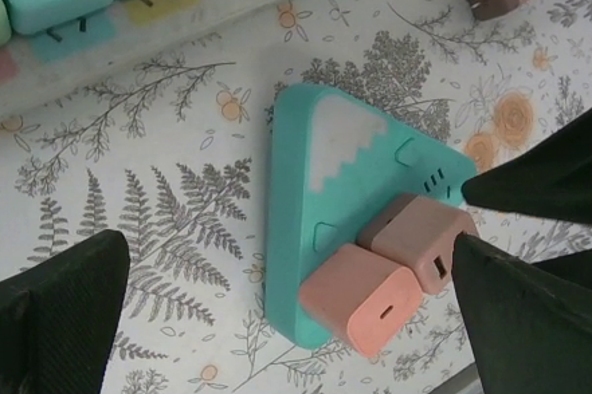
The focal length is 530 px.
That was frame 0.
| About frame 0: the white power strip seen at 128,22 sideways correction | 7.0cm to the left |
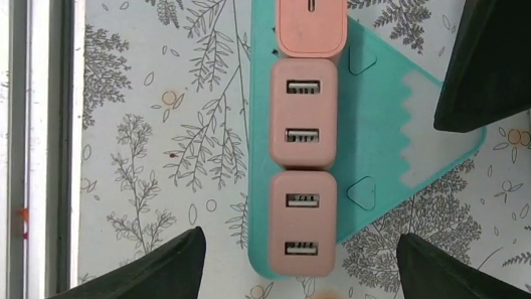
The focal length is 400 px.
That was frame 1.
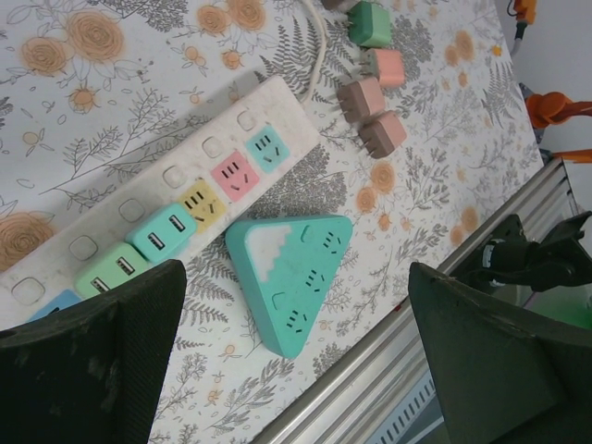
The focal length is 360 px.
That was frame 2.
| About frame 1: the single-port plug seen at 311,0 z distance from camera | 15.0cm |
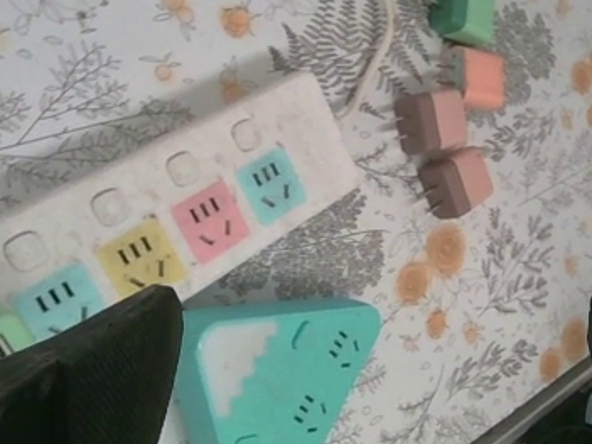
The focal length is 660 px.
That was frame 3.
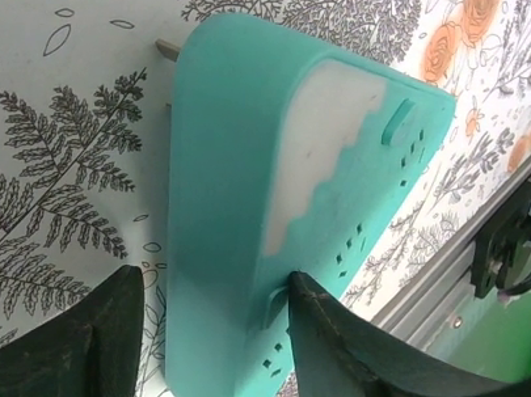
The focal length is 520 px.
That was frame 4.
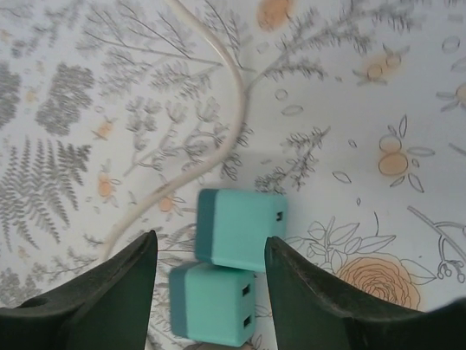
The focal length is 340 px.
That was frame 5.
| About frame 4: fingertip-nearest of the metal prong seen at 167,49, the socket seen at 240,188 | the socket |
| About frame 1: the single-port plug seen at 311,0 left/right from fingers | 0.4cm to the right |
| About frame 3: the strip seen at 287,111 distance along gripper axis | 20.8cm |
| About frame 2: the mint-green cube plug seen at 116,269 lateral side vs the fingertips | left |
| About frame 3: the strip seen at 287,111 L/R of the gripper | left |
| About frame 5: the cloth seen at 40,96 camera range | 29.3cm |
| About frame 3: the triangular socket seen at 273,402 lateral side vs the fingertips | left |
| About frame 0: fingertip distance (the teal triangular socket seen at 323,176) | 10.7cm |
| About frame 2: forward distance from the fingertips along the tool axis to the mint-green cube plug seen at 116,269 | 3.9cm |
